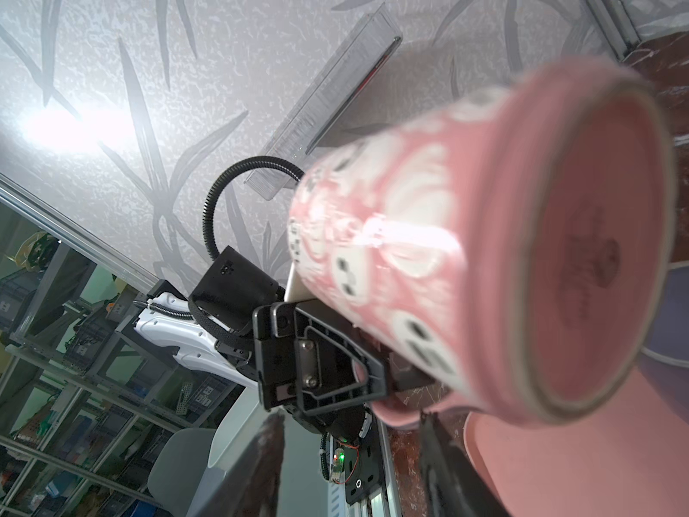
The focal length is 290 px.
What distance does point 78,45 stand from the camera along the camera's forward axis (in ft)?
1.798

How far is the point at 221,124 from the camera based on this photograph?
606 millimetres

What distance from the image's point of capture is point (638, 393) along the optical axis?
9.44 inches

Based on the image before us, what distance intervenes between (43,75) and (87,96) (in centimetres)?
7.7

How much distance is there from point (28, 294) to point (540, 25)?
2982 millimetres

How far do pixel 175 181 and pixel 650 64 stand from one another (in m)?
0.884

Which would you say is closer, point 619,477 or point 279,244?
point 619,477

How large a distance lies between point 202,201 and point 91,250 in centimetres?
27.7

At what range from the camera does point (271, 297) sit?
267mm

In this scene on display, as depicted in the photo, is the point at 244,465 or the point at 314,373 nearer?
the point at 244,465

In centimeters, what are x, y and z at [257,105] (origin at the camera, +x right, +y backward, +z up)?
(-17.7, -59.6, 29.0)

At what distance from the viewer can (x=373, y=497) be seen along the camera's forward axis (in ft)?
1.266

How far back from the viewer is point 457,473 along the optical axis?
6.7 cm

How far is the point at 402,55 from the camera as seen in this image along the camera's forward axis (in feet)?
1.884

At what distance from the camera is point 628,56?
1.688ft

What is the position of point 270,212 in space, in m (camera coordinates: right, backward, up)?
(-0.172, -0.678, 0.099)

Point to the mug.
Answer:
(460, 250)

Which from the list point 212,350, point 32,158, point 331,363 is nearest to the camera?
point 331,363
